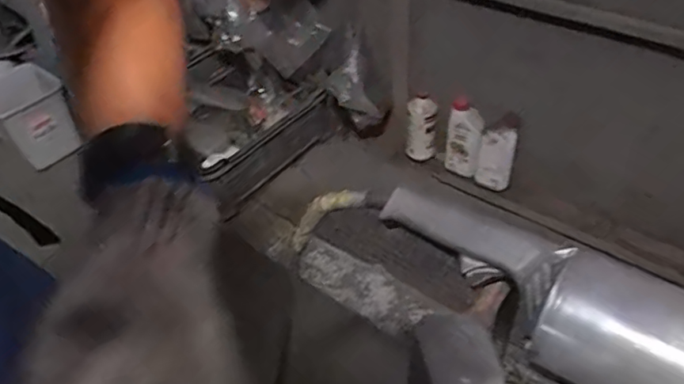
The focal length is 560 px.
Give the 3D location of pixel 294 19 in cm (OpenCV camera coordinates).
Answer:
(-12.7, -46.3, 151.3)

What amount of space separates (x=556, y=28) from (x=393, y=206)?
0.89 meters

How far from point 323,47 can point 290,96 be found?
278 millimetres

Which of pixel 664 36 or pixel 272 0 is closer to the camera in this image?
pixel 664 36

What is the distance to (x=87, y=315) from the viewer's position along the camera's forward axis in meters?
0.22

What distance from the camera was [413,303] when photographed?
4.590 feet

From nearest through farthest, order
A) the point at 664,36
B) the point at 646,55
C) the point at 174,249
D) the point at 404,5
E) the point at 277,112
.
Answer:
the point at 174,249, the point at 664,36, the point at 646,55, the point at 404,5, the point at 277,112

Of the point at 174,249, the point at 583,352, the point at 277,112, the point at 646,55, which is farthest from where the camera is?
the point at 277,112

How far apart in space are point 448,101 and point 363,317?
60.7 centimetres

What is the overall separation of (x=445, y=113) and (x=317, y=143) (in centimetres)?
54.3

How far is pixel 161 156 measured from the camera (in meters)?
0.29

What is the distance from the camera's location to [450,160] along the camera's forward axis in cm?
159.1

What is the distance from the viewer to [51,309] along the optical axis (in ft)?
0.74

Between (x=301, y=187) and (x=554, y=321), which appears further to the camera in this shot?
(x=301, y=187)

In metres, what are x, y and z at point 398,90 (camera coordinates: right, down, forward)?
(0.157, -0.281, 1.551)

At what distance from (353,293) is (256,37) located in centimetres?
75.4

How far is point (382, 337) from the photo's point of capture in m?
1.37

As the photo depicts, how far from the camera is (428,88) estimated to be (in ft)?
4.96

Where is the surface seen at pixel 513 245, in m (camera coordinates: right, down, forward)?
(0.145, 0.045, 0.470)

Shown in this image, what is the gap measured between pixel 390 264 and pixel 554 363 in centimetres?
105.7

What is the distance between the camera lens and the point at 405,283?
4.693 ft

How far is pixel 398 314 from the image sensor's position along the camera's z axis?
1380 millimetres

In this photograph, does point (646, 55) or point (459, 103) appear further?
point (459, 103)
